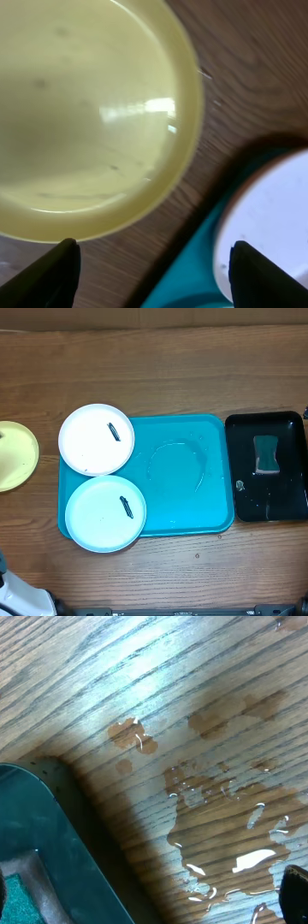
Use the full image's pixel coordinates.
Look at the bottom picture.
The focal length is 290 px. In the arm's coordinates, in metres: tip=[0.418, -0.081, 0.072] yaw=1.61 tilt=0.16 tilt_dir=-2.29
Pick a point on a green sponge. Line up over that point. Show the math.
Green sponge: at (24, 909)
Spot straight below the gripper: (157, 794)
Offset right in the picture ≈ -0.077 m
Offset up in the picture ≈ -0.068 m
Picture right, in the arm's axes = (cos(yaw), sin(yaw)) = (cos(1.61), sin(1.61)) = (-0.039, 0.999)
Picture up, in the arm's axes = (-sin(yaw), cos(yaw)) = (-0.999, -0.039)
Move = offset right × picture right + offset up × picture up = -0.077 × (-0.039, 0.999) + (-0.068) × (-0.999, -0.039) = (0.071, -0.074) m
New position = tip + move = (0.418, -0.081) + (0.071, -0.074) = (0.489, -0.155) m
Length of the move = √(0.071² + (-0.074)²) = 0.103 m
Lined up before moving (within 0.02 m)? 0.103 ≥ 0.02, so no
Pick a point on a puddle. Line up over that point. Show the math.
Puddle: at (233, 820)
Spot straight below the gripper: (157, 794)
Offset right in the picture ≈ 0.043 m
Offset up in the picture ≈ -0.014 m
Picture right, in the arm's axes = (cos(yaw), sin(yaw)) = (cos(1.61), sin(1.61)) = (-0.039, 0.999)
Picture up, in the arm's axes = (-sin(yaw), cos(yaw)) = (-0.999, -0.039)
Move = offset right × picture right + offset up × picture up = 0.043 × (-0.039, 0.999) + (-0.014) × (-0.999, -0.039) = (0.012, 0.044) m
New position = tip + move = (0.418, -0.081) + (0.012, 0.044) = (0.430, -0.037) m
Length of the move = √(0.012² + 0.044²) = 0.046 m
Lined up before moving (within 0.02 m)? 0.046 ≥ 0.02, so no
